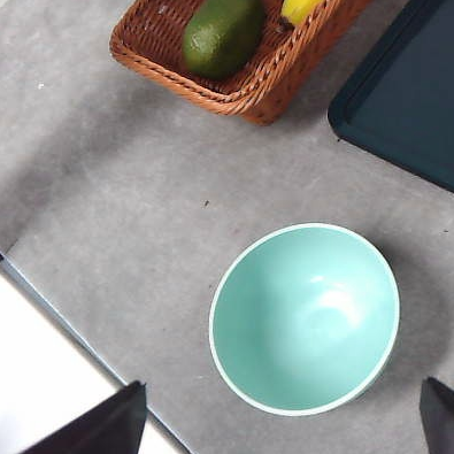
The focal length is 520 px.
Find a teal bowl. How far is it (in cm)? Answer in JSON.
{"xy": [305, 316], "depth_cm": 36.8}
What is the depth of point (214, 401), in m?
0.37
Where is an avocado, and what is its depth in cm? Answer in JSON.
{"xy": [222, 32], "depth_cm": 43.5}
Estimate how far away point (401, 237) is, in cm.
36.6
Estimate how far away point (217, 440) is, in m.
0.36
